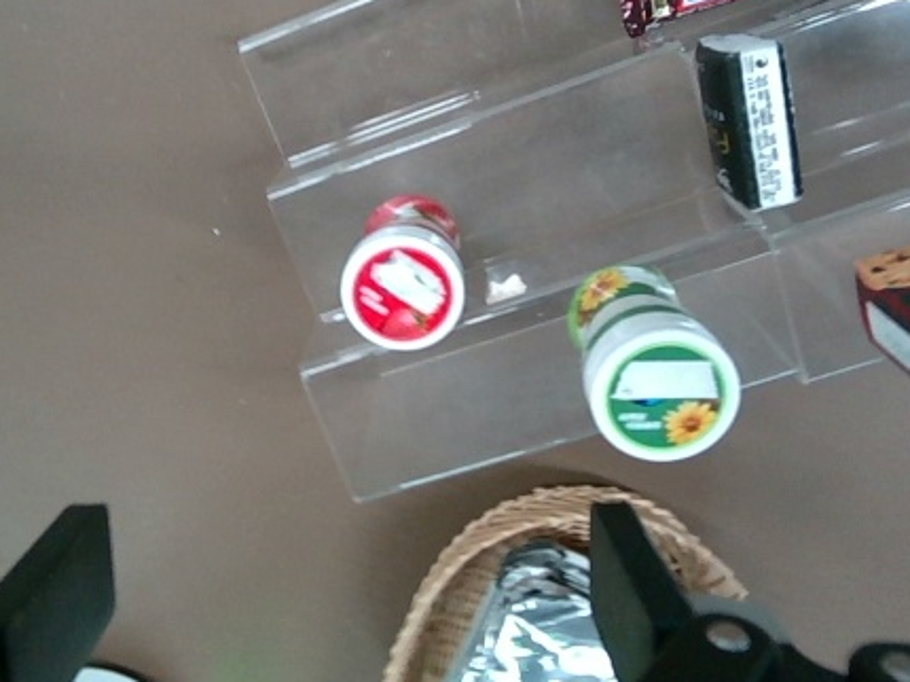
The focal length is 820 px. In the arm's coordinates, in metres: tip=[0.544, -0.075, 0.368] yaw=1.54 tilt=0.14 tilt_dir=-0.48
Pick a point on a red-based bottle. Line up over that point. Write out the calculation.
Red-based bottle: pixel (405, 286)
Going straight down, the gripper lands at: (415, 226)
Error right in the picture ≈ -0.004 m
Error up in the picture ≈ -0.026 m
Picture right, in the arm's axes = (cos(yaw), sin(yaw)) = (cos(1.54), sin(1.54)) = (0.031, 1.000)
Picture up, in the arm's axes = (-sin(yaw), cos(yaw)) = (-1.000, 0.031)
Move = error right × picture right + error up × picture up = -0.004 × (0.031, 1.000) + (-0.026) × (-1.000, 0.031) = (0.026, -0.005) m
New position = tip + move = (0.544, -0.075) + (0.026, -0.005) = (0.570, -0.080) m
Length of the move = √(0.026² + (-0.005)²) = 0.026 m
Lined up already (within 0.02 m)? 0.026 ≥ 0.02, so no
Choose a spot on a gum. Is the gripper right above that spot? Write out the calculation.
Gum: pixel (659, 378)
Going straight down, the gripper lands at: (415, 226)
Error right in the picture ≈ 0.093 m
Error up in the picture ≈ -0.040 m
Picture right, in the arm's axes = (cos(yaw), sin(yaw)) = (cos(1.54), sin(1.54)) = (0.031, 1.000)
Picture up, in the arm's axes = (-sin(yaw), cos(yaw)) = (-1.000, 0.031)
Move = error right × picture right + error up × picture up = 0.093 × (0.031, 1.000) + (-0.040) × (-1.000, 0.031) = (0.043, 0.092) m
New position = tip + move = (0.544, -0.075) + (0.043, 0.092) = (0.587, 0.017) m
Length of the move = √(0.043² + 0.092²) = 0.102 m
Lined up (within 0.02 m)? 0.102 ≥ 0.02, so no
